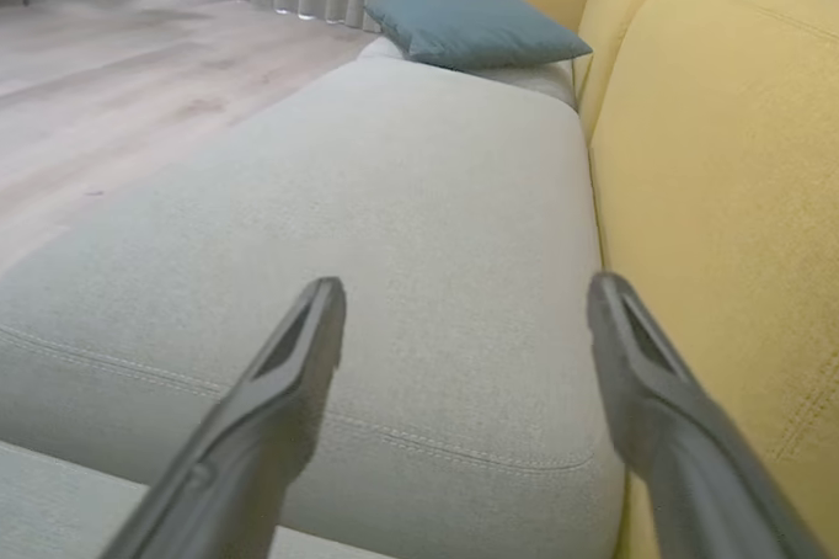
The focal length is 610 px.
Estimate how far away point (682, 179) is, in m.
0.590
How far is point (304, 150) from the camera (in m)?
0.778
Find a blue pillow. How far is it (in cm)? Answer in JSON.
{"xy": [459, 28], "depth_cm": 142.9}
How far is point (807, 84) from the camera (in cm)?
42.1
